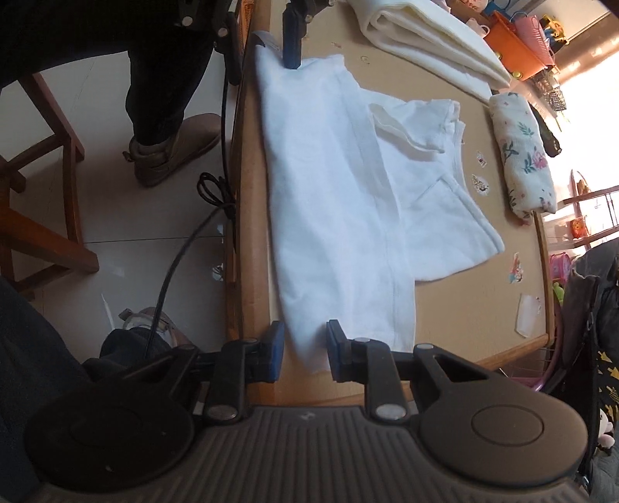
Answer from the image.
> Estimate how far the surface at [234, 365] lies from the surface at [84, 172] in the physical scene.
They're about 773 millimeters apart.
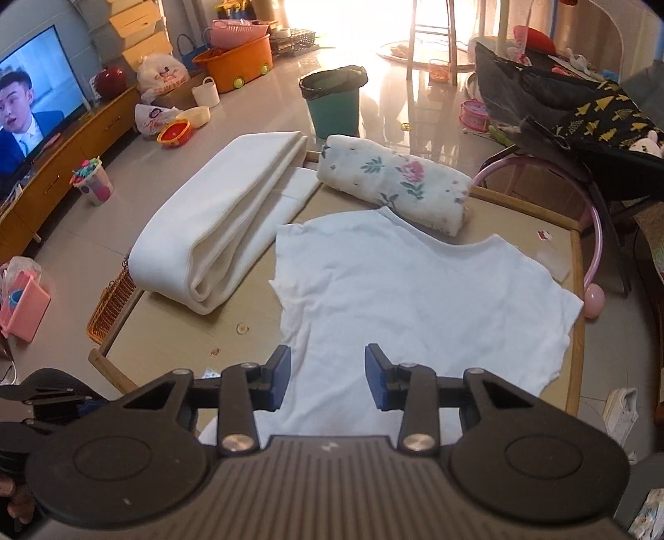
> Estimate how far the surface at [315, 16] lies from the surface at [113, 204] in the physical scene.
They're about 2404 millimeters apart.
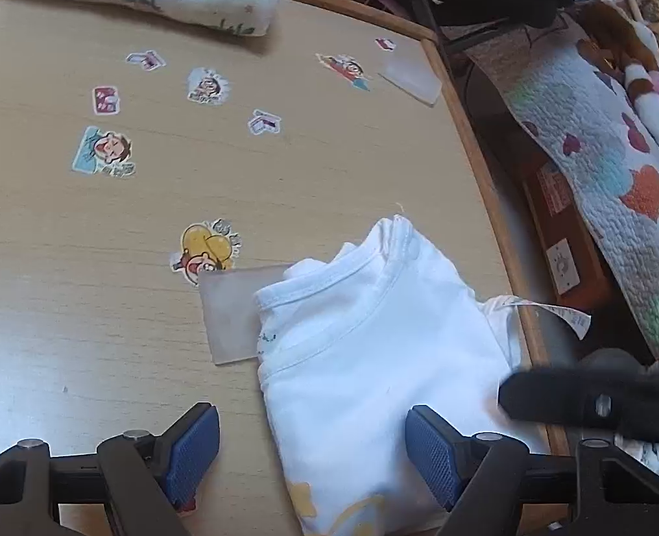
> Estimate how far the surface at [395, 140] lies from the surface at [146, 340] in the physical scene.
They're about 199 millimeters apart.
